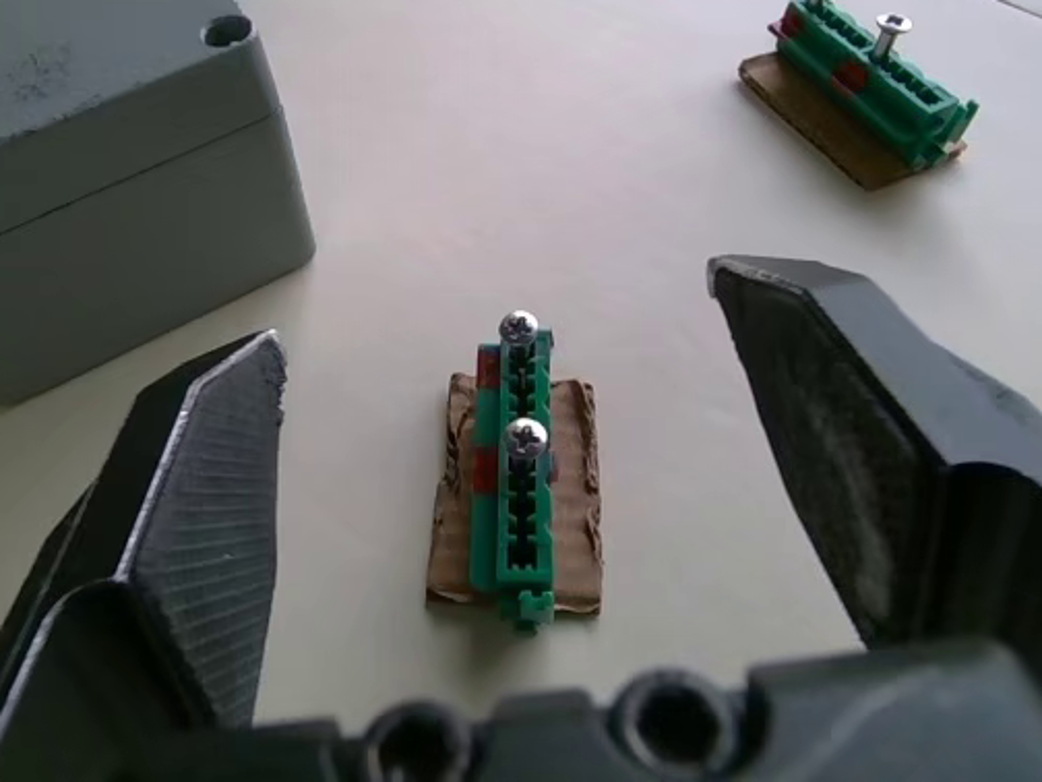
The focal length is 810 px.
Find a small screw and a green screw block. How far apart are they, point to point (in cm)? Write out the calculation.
Small screw: pixel (892, 25), depth ≈ 16.5 cm
Green screw block: pixel (914, 114), depth ≈ 16.5 cm
Gap across the image ≈ 1.9 cm
Depth gap = 16.5 - 16.5 = 0.0 cm
Total distance = √(gap across the image² + depth gap²) = √(1.9² + 0.0²) = 1.9 cm
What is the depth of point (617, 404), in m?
0.145
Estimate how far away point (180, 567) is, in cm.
6.8
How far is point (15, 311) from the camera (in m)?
0.138
